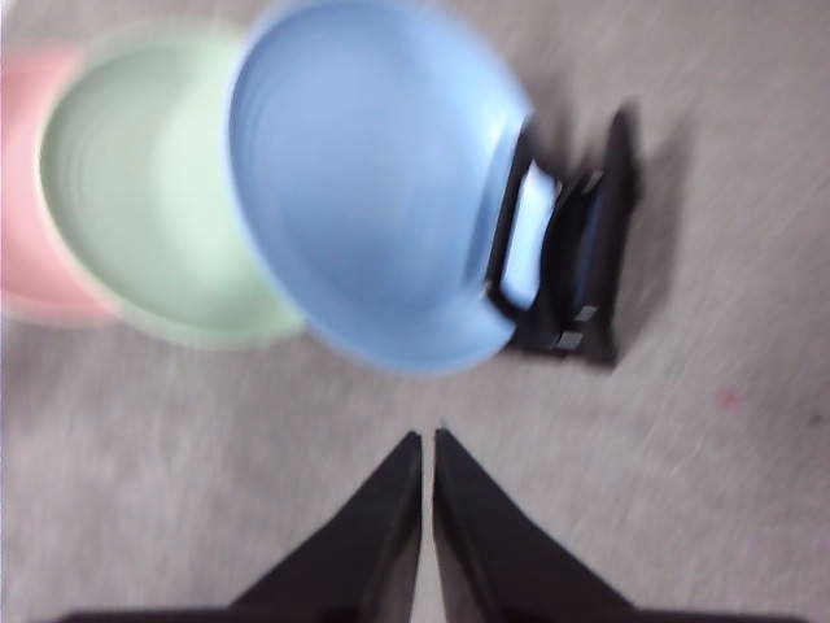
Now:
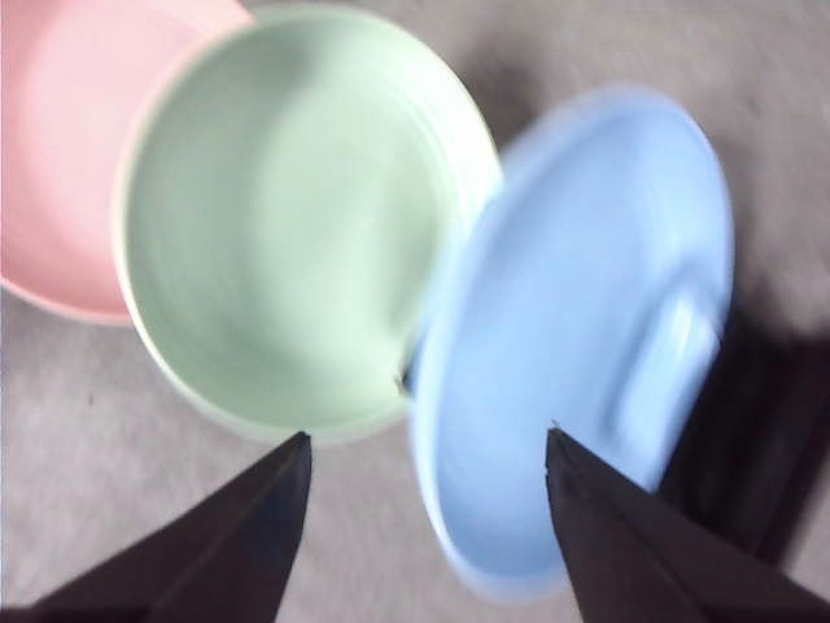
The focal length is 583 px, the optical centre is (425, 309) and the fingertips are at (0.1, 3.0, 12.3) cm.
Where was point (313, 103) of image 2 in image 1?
[187, 103]
